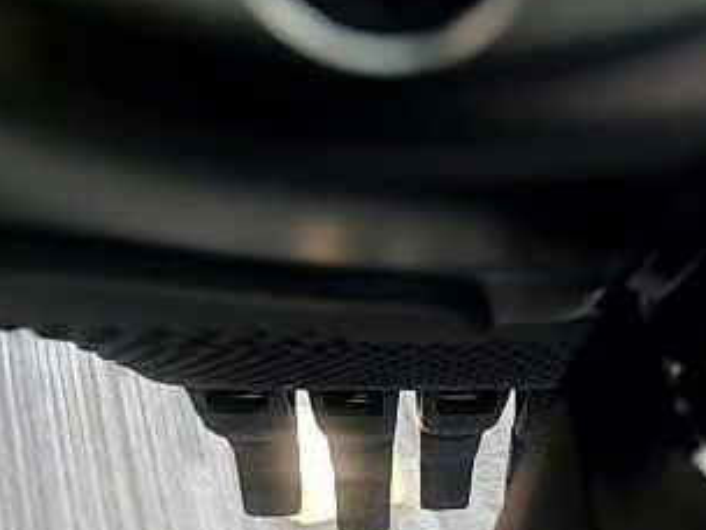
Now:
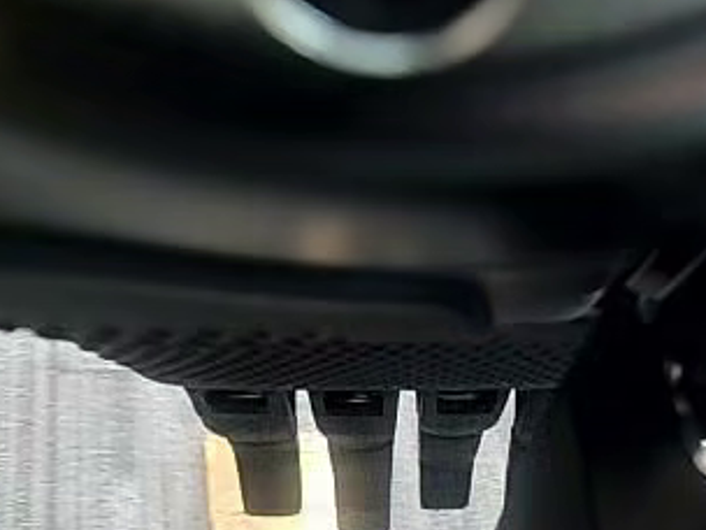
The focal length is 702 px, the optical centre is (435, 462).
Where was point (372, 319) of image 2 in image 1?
on the gripper
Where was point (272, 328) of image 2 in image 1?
on the gripper
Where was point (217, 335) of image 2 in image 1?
on the gripper
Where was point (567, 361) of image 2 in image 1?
on the gripper
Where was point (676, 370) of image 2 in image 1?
on the gripper
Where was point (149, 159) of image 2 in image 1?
on the gripper
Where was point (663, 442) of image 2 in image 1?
on the gripper
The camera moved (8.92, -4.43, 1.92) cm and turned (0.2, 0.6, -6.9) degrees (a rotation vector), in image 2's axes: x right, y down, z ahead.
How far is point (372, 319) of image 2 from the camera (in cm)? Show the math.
Match in image 1: it moves with the camera, so can't triangulate
Estimated depth ~ 6.6 cm
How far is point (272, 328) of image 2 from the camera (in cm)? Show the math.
Match in image 1: it moves with the camera, so can't triangulate
Estimated depth ~ 6.9 cm
